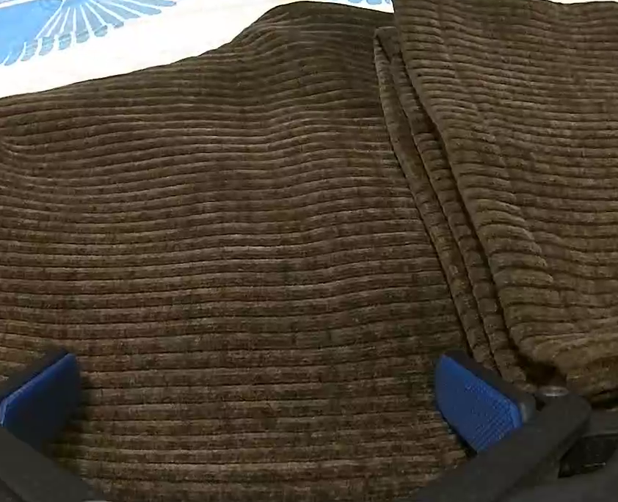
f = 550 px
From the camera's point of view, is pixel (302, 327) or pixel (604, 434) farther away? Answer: Pixel (302, 327)
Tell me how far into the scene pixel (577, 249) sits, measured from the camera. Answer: 17.3 centimeters
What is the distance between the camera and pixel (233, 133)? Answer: 22.5 centimeters
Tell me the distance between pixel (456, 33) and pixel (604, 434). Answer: 21.4 centimeters
